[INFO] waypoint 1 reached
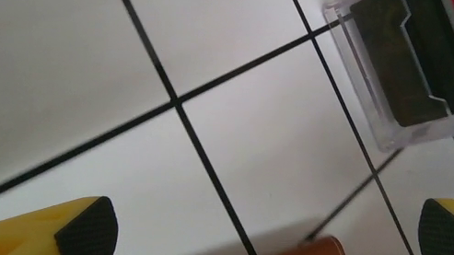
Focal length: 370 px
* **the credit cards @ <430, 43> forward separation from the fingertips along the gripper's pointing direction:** 13.9 centimetres
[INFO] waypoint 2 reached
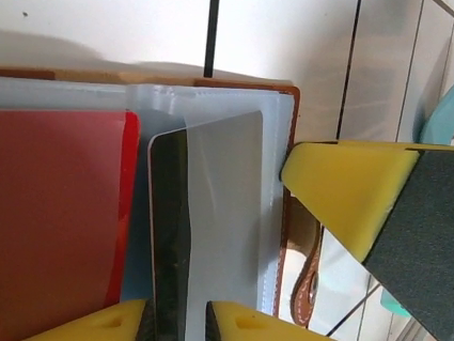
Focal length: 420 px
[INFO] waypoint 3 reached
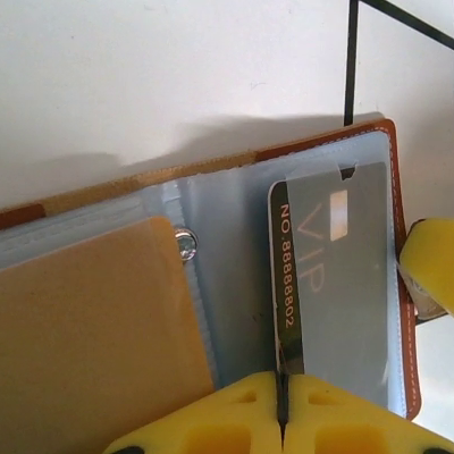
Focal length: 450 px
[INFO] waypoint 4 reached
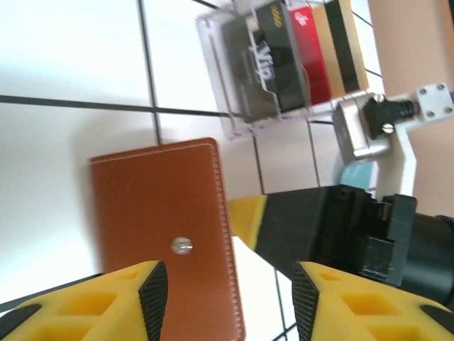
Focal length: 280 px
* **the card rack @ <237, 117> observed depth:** 24.4 centimetres
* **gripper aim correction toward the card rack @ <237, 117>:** right: 0.8 centimetres / up: 0.6 centimetres
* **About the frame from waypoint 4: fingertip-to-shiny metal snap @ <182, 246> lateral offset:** left: 2.4 centimetres
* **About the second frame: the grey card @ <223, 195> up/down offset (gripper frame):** up: 0.9 centimetres
